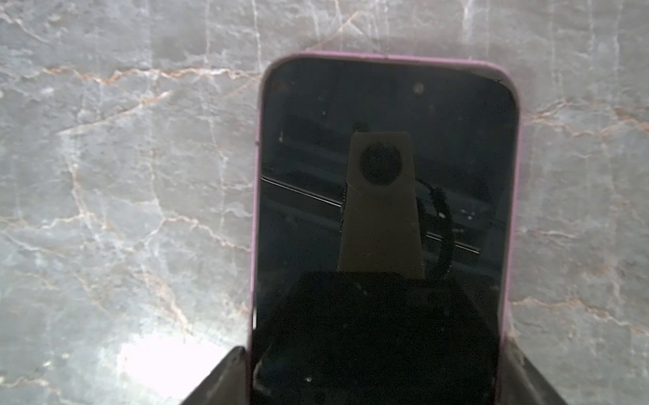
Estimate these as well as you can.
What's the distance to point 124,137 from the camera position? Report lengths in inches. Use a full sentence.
Point 124,137 sits 4.1 in from the camera.
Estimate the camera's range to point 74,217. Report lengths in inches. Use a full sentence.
Point 74,217 is at a depth of 4.3 in.
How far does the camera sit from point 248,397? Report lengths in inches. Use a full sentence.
Point 248,397 appears at a camera distance of 3.9 in.
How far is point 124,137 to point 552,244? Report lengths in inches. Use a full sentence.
The direct distance between point 124,137 and point 552,244 works out to 5.2 in.
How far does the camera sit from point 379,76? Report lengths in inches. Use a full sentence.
Along the camera's viewing axis, point 379,76 is 3.4 in out.
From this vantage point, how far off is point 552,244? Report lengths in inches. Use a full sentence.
From the lens, point 552,244 is about 3.5 in away.
